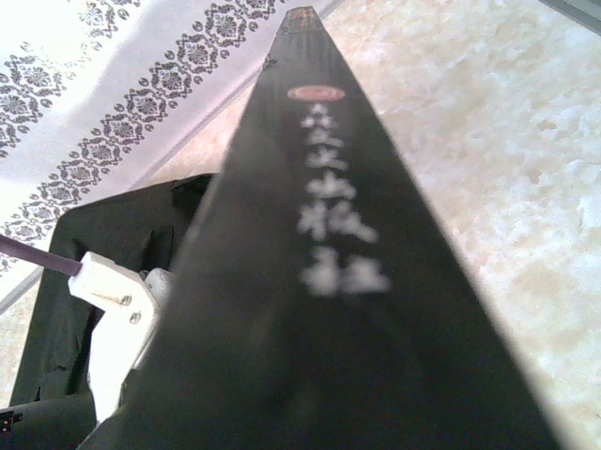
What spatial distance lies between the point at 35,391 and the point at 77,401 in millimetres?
266

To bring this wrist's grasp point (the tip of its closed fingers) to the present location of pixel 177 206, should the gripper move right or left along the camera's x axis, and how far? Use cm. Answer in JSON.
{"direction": "left", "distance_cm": 13.4}

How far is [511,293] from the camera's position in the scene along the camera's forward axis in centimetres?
28.4

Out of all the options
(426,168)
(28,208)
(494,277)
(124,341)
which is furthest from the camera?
(28,208)

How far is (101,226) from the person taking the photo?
1.498ft

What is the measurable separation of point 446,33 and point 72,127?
55.2 centimetres

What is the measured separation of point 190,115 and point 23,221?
375mm

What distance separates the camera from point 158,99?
1.928 feet

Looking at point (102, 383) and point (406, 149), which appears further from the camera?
point (406, 149)

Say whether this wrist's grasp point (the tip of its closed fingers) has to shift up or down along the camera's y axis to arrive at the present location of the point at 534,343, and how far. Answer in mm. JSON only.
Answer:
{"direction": "down", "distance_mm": 48}

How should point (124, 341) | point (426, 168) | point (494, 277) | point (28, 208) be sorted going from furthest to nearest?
point (28, 208) → point (426, 168) → point (494, 277) → point (124, 341)

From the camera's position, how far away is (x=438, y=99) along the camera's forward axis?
38.1 centimetres

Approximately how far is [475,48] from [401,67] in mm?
79

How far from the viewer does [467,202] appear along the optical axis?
328 millimetres

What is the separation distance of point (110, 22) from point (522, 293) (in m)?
0.57

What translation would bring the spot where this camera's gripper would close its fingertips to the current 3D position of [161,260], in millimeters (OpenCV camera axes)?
(-142, -4, 281)

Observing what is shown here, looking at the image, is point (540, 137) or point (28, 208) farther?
point (28, 208)

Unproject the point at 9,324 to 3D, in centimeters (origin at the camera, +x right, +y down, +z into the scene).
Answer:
(-59.3, 19.6, 74.5)

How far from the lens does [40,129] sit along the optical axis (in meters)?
0.56

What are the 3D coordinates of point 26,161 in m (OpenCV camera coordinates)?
(-0.446, -0.110, 0.595)

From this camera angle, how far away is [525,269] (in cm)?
28.4

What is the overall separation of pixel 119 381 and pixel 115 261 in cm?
26.6

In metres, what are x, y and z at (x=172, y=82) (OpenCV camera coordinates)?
(-0.201, -0.230, 0.574)

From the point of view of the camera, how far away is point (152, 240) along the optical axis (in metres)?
0.39

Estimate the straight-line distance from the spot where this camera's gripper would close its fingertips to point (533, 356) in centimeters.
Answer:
24.4

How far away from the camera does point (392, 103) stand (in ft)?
1.35
